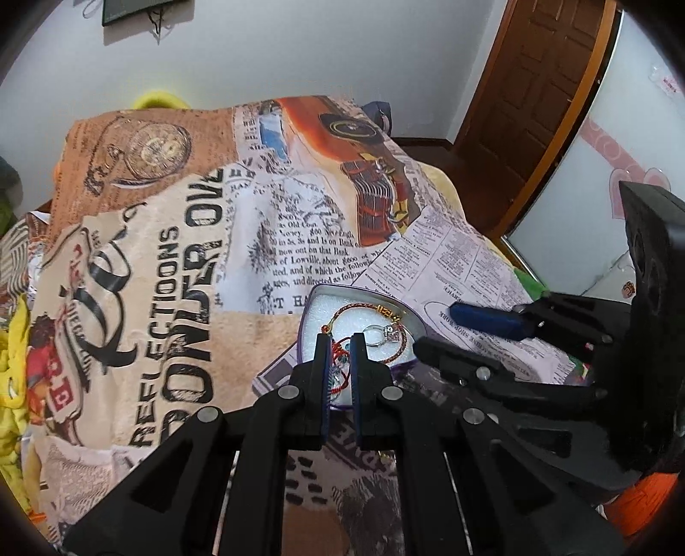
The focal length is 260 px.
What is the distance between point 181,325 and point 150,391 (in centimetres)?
5.7

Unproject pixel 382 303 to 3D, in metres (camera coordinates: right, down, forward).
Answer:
(0.032, 0.023, 0.216)

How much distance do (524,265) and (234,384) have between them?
1.341 meters

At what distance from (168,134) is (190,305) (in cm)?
38.4

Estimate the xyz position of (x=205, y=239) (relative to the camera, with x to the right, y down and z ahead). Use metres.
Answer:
(-0.135, -0.035, 0.231)

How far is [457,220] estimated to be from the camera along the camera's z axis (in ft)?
1.219

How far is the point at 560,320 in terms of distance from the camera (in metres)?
0.109

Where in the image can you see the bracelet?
(338, 355)

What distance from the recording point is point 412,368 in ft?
0.671

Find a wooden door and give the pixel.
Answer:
[535, 86]

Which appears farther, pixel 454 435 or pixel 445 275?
pixel 445 275

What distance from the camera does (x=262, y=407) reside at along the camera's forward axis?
0.072 metres

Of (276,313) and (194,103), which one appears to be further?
(194,103)

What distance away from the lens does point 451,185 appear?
0.498 meters

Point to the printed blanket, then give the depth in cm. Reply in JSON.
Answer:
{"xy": [180, 240], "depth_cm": 22.3}

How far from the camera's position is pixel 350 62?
1.076 m

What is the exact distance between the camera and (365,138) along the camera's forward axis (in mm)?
533

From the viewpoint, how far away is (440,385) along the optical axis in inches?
7.62

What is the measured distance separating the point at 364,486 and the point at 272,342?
0.443 feet

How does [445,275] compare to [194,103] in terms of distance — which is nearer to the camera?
[445,275]
